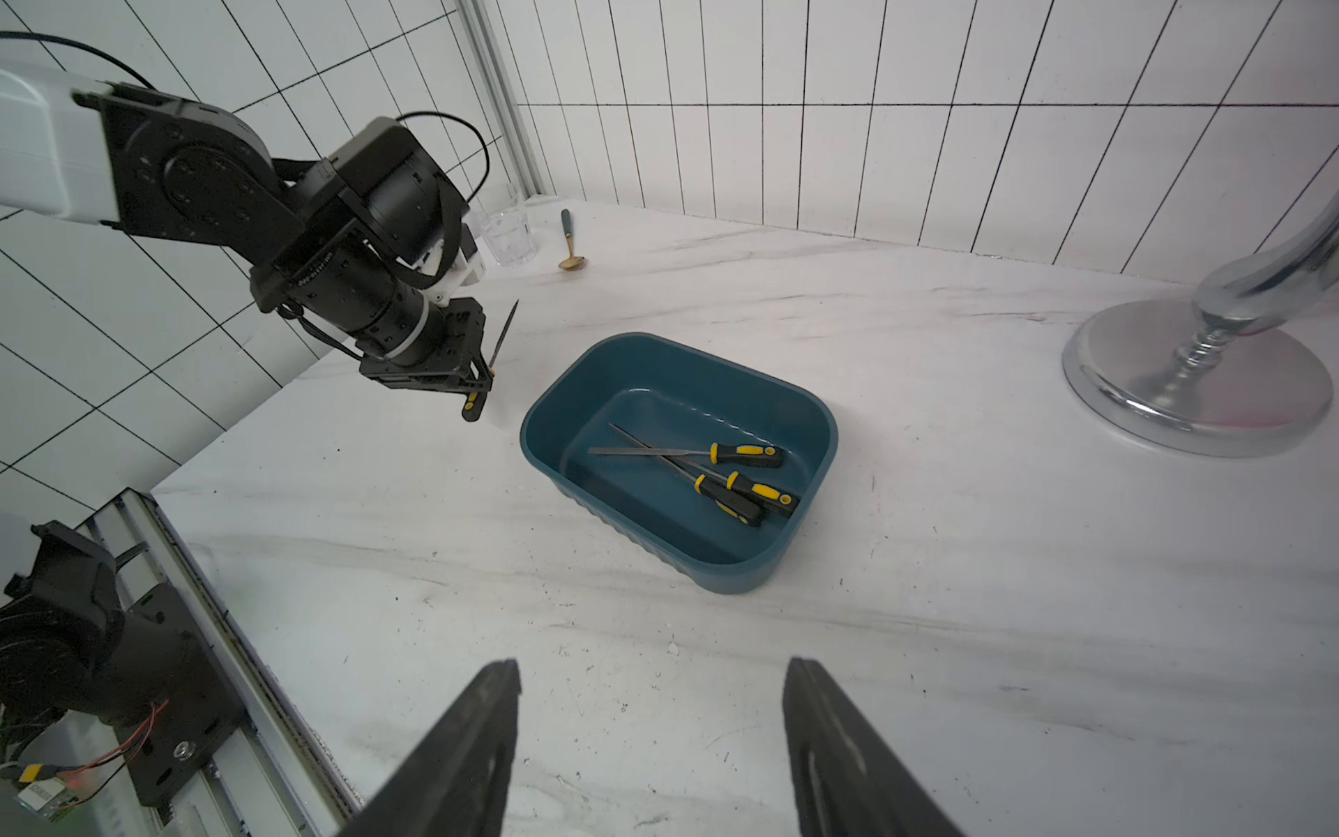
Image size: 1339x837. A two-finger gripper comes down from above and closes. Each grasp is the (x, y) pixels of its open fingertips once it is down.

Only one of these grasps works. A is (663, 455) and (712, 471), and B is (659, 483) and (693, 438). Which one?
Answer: B

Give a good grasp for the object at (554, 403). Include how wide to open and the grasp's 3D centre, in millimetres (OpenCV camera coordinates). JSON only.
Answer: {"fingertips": [[671, 484], [701, 442]], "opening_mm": 50, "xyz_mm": [31, 37, 428]}

